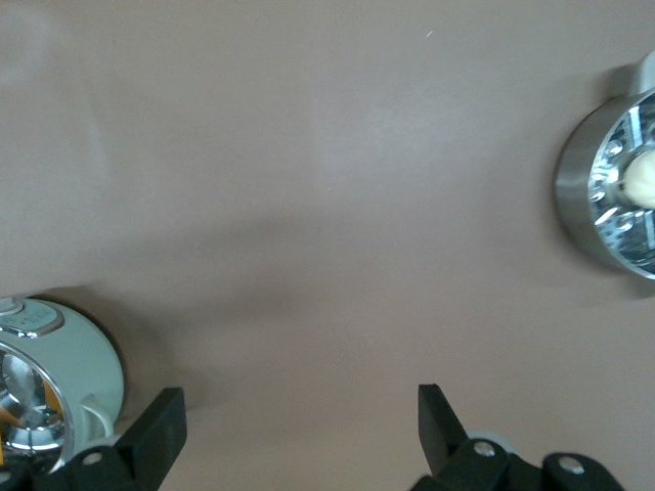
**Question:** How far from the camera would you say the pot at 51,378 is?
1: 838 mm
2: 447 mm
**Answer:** 2: 447 mm

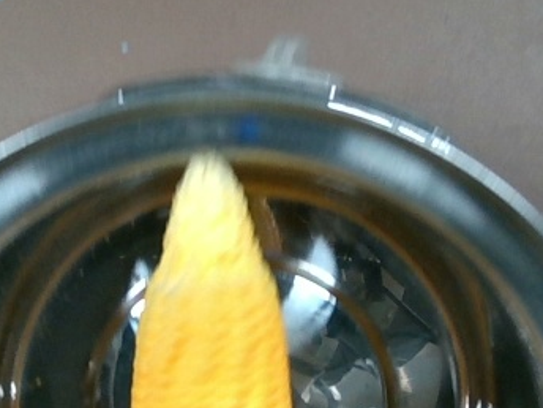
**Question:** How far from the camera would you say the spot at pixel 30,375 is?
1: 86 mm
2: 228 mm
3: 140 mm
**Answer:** 2: 228 mm

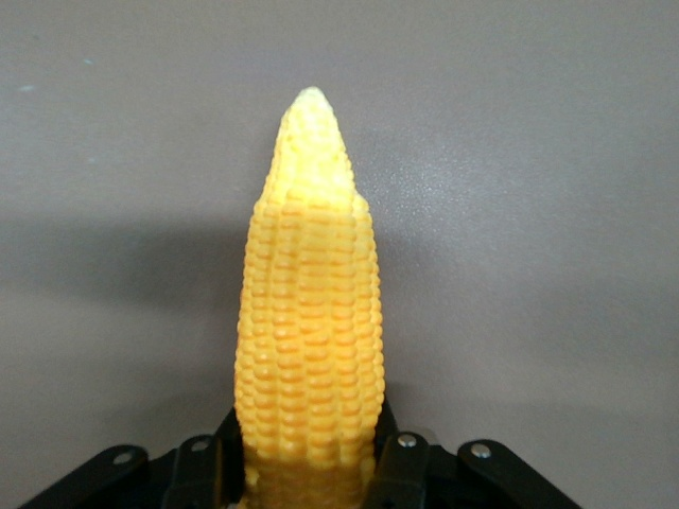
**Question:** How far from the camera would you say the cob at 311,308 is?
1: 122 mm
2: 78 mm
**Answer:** 1: 122 mm

